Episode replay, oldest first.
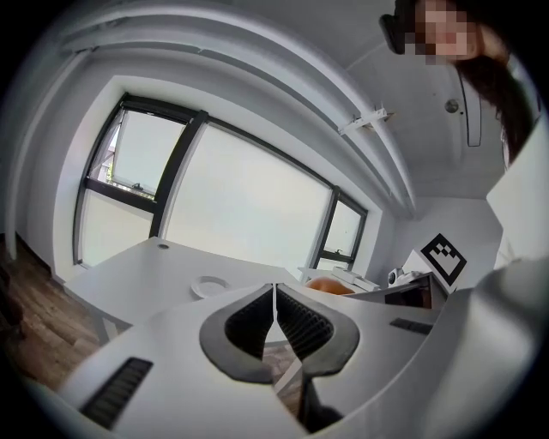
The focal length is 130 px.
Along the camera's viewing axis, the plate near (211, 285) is 0.41 m out.
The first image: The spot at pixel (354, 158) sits 1.18 m from the camera.
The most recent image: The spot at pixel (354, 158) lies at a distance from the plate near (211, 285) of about 1.61 m.
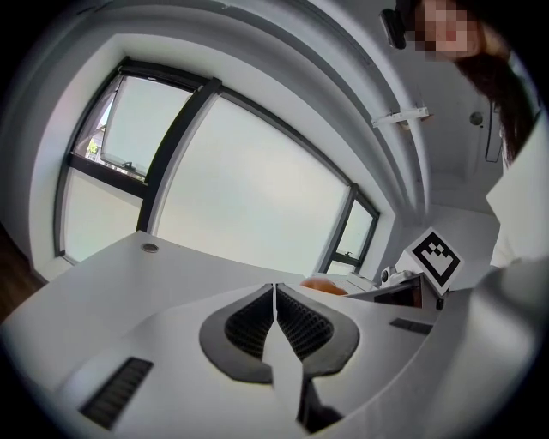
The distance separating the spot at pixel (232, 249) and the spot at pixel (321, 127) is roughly 1.10 m.
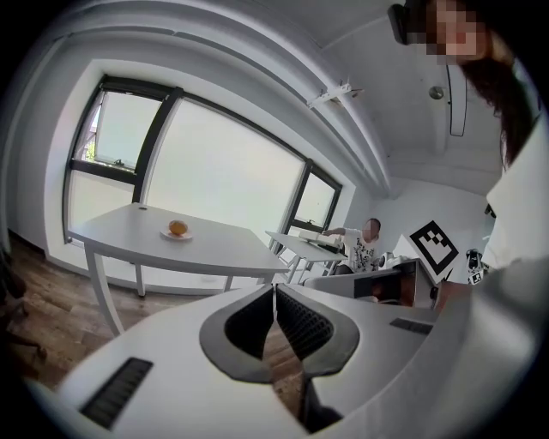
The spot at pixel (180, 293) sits 0.92 m from the camera.
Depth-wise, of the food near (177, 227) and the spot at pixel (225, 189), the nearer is the food near (177, 227).
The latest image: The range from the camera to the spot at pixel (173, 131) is 0.84 m.
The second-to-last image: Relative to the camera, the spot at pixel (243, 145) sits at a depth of 0.84 m.
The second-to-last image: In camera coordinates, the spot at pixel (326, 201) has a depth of 1.26 m.
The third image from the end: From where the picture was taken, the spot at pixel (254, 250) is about 1.22 m away.
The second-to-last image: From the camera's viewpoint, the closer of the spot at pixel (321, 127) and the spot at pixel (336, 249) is the spot at pixel (321, 127).
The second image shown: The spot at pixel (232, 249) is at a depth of 0.94 m.
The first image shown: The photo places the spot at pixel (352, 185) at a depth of 1.33 m.
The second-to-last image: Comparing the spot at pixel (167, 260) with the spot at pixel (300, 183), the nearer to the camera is the spot at pixel (167, 260).
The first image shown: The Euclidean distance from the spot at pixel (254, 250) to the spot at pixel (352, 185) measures 1.29 m.
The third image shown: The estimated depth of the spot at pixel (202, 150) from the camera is 1.02 m.
